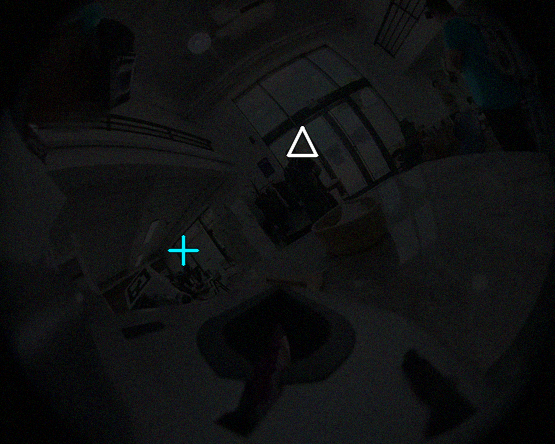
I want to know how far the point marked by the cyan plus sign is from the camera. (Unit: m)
4.61 metres
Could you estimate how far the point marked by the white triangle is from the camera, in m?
3.13 metres
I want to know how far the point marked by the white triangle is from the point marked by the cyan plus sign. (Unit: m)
5.85 metres
